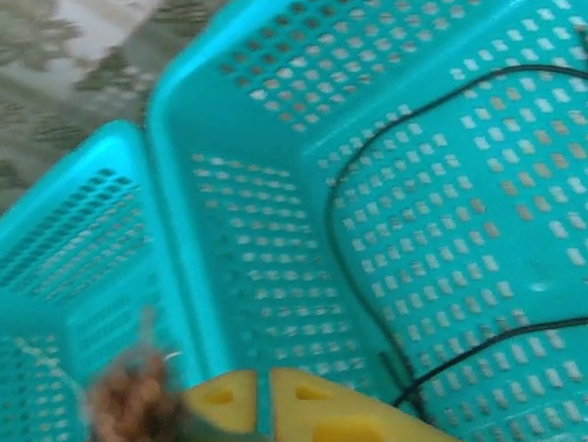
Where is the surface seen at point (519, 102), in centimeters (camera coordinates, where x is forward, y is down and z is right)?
(29.0, -6.4, 12.1)

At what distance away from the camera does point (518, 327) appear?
272 mm

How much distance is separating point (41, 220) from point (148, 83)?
12.6cm

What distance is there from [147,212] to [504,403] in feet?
0.678

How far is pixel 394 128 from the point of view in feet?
1.077

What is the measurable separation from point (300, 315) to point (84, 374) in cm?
25.6

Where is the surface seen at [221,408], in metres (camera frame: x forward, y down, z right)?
(0.077, 0.027, -0.011)

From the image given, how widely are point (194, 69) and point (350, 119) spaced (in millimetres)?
108

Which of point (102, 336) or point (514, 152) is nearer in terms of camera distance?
point (514, 152)

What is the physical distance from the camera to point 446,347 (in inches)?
11.37

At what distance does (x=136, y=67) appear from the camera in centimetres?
36.6

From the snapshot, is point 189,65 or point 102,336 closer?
point 189,65

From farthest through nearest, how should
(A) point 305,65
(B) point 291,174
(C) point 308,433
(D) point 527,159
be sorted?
1. (B) point 291,174
2. (A) point 305,65
3. (D) point 527,159
4. (C) point 308,433

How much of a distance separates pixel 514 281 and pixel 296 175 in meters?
0.146

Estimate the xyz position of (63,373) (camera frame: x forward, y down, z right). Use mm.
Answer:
(447, 131, -199)

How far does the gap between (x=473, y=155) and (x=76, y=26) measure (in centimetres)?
25.3

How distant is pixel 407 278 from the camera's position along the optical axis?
30.8 cm

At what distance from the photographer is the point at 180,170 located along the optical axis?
0.282m

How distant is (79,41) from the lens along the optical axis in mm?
330

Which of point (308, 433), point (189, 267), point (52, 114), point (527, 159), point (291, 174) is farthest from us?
point (52, 114)

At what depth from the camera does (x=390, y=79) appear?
328mm

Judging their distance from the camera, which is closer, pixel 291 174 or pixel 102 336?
pixel 291 174

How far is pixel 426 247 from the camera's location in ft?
1.000
